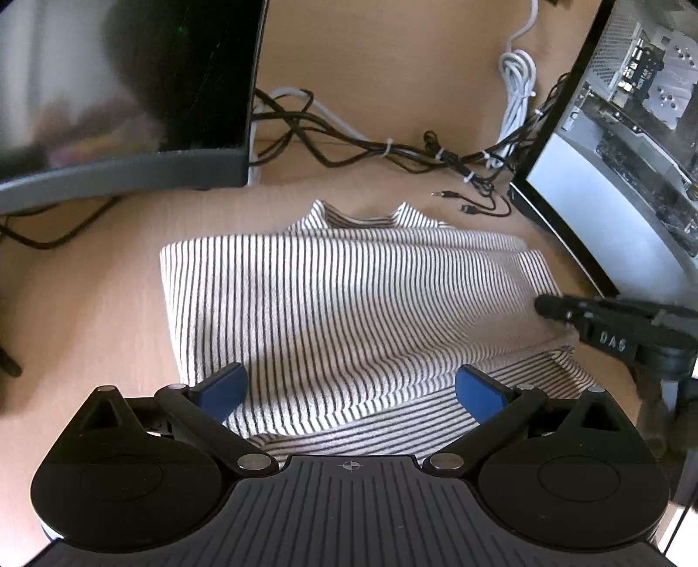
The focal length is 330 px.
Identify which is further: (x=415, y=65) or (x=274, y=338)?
(x=415, y=65)

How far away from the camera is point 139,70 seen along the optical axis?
0.085 meters

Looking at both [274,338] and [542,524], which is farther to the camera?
[274,338]

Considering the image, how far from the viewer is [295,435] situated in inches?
5.91

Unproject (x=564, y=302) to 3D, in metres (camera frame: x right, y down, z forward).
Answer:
(0.155, 0.008, 0.197)

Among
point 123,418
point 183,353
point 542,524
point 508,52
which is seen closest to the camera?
point 542,524

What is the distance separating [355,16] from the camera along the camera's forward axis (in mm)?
243

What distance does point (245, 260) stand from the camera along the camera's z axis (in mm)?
181

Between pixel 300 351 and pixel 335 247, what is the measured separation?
0.224 ft

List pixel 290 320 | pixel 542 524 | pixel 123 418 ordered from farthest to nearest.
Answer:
pixel 290 320
pixel 123 418
pixel 542 524

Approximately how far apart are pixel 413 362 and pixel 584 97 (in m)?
0.383

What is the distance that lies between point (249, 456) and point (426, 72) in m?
0.397

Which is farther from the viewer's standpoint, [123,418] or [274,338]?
[274,338]

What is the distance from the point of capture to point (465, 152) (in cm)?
41.4

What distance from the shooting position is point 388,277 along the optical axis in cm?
20.6

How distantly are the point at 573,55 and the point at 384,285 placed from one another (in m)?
0.473

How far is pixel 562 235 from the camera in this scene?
337mm

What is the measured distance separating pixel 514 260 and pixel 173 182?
251 millimetres

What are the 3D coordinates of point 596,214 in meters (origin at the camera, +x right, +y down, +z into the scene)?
(0.288, -0.088, 0.291)

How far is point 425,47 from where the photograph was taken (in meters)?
0.284

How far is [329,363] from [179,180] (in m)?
0.114

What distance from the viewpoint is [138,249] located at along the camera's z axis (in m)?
0.203

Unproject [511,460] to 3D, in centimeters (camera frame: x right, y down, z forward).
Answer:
(3.5, 3.6, 5.7)
